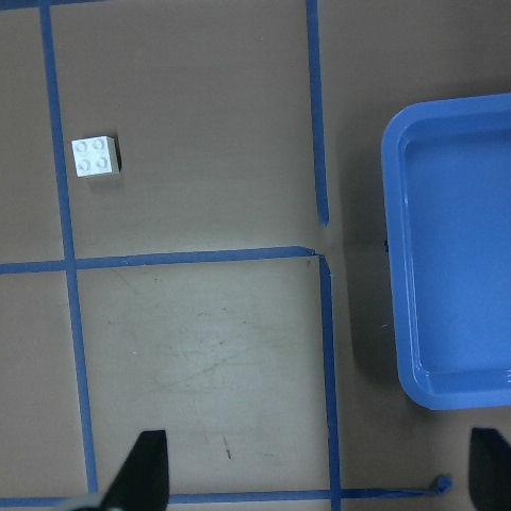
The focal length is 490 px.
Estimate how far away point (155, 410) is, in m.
0.482
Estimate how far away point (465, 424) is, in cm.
47.0
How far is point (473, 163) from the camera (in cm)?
44.2
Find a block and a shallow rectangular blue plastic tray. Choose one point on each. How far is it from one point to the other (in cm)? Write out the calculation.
Block: pixel (94, 153), depth ≈ 44.1 cm
Shallow rectangular blue plastic tray: pixel (504, 183), depth ≈ 44.2 cm
Difference across the image ≈ 36.7 cm
Depth difference = 44.2 − 44.1 = 0.1 cm
Total distance = √(difference across the image² + depth difference²) = √(36.7² + 0.1²) = 36.7 cm
